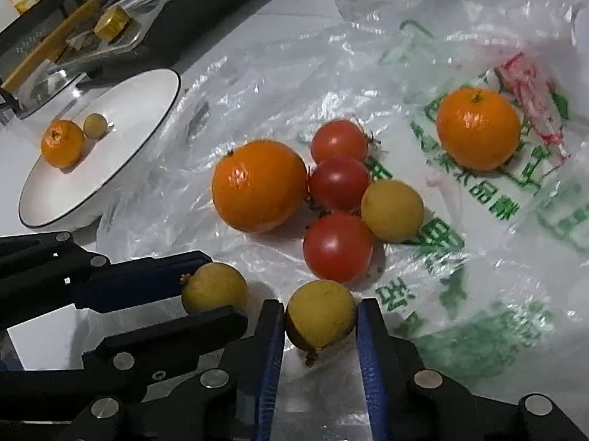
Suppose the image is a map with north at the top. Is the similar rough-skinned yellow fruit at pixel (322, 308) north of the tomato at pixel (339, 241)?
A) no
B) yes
A
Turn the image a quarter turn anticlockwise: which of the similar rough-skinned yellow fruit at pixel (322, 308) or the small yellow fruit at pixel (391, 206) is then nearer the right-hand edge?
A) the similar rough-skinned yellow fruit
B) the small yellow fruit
A
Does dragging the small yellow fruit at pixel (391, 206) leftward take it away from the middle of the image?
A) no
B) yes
A
